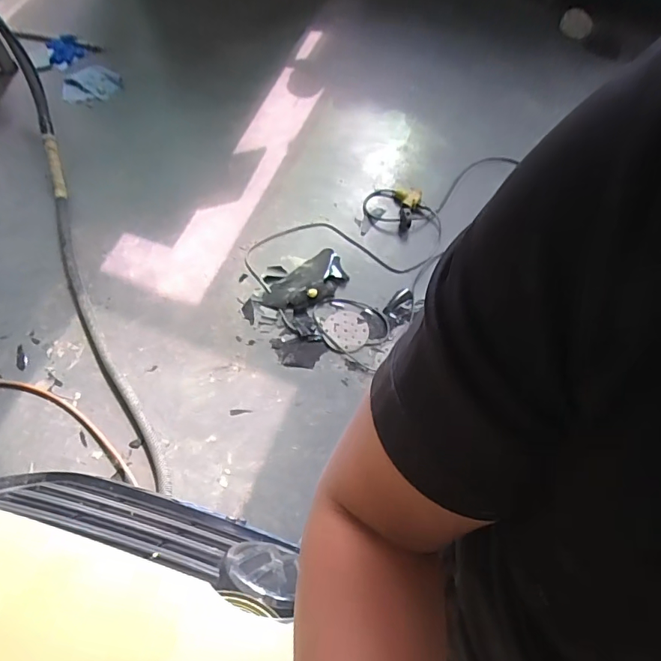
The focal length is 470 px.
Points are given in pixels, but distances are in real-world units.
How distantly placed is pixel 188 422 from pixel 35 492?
2.170 ft

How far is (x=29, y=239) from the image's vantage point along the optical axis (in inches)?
62.80

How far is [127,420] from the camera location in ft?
4.33

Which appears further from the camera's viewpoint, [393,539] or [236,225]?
[236,225]

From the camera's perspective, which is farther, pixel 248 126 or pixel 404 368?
pixel 248 126

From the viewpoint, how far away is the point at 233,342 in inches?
57.95

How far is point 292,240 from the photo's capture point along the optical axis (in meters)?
1.66

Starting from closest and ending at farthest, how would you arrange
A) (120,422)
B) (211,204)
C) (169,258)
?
(120,422)
(169,258)
(211,204)

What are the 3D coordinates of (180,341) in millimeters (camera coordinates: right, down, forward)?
(-471, 38, 1471)

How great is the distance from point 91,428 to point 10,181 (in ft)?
3.38

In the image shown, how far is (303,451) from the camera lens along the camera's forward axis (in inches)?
52.12

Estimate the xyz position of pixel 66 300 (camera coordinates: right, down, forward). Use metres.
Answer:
(-0.836, -0.089, 1.483)

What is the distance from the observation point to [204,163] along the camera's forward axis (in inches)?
69.92

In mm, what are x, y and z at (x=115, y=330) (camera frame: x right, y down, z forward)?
(-680, 3, 1479)

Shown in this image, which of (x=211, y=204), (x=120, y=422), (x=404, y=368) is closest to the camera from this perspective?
(x=404, y=368)

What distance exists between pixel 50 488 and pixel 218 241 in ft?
3.84

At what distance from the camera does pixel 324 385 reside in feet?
4.63

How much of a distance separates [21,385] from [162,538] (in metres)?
1.01

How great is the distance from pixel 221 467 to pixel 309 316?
540 mm

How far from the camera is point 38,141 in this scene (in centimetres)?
177.8

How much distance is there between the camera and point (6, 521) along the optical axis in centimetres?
45.1

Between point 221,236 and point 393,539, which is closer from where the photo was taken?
point 393,539

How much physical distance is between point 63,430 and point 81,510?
766 millimetres
